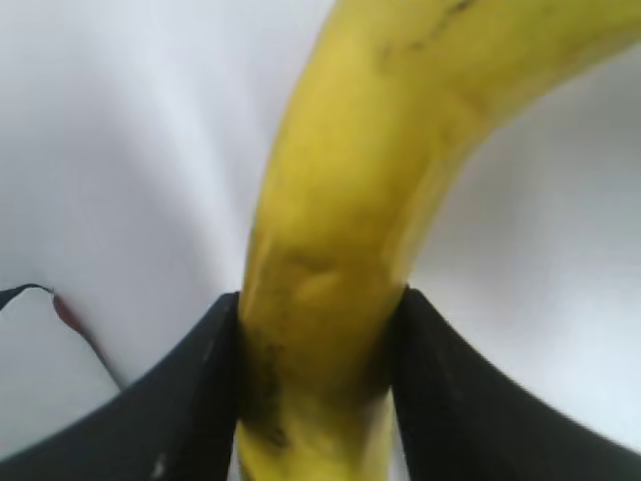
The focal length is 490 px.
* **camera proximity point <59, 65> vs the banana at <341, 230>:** The banana at <341, 230>
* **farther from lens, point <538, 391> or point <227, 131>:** Point <227, 131>
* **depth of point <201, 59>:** 6.4 inches
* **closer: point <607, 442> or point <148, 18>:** Point <607, 442>
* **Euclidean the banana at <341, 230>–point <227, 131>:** 3.7 inches
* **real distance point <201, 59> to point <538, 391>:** 5.6 inches
